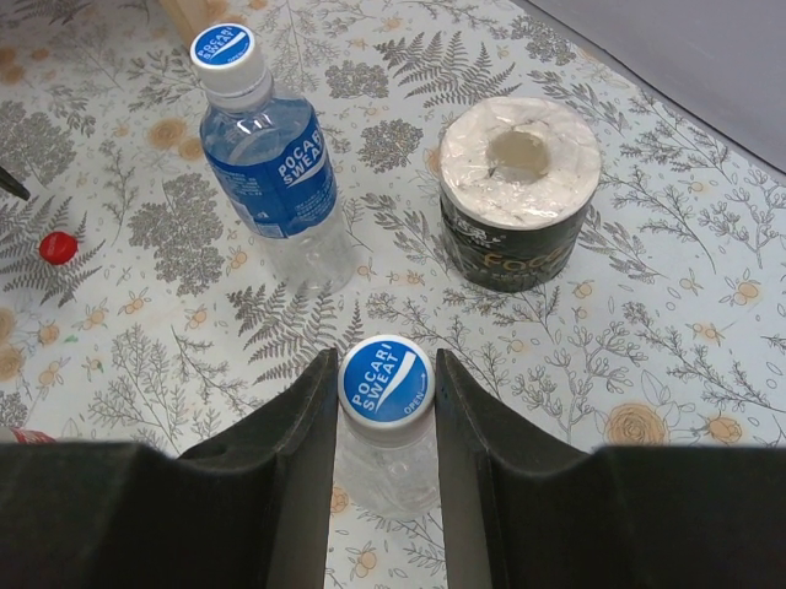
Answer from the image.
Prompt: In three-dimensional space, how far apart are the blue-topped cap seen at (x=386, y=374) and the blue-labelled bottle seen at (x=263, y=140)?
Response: Roughly 0.156m.

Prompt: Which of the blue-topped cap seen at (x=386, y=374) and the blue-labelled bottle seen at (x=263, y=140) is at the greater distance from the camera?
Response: The blue-labelled bottle.

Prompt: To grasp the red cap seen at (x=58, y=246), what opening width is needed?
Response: Roughly 0.029m.

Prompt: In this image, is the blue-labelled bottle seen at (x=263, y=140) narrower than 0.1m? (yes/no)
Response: Yes.

